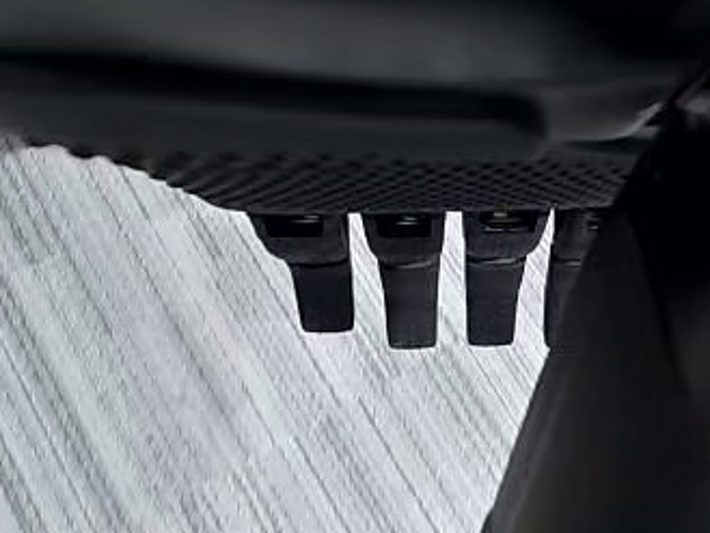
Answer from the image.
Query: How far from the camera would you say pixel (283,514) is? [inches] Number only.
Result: 24.4
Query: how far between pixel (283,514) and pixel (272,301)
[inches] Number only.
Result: 8.1
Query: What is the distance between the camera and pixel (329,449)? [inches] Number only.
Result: 24.9
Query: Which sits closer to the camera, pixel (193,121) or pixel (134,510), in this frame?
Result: pixel (193,121)
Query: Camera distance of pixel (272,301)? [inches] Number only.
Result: 27.0
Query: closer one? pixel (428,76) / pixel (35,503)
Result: pixel (428,76)
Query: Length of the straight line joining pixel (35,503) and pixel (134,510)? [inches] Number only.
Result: 3.6
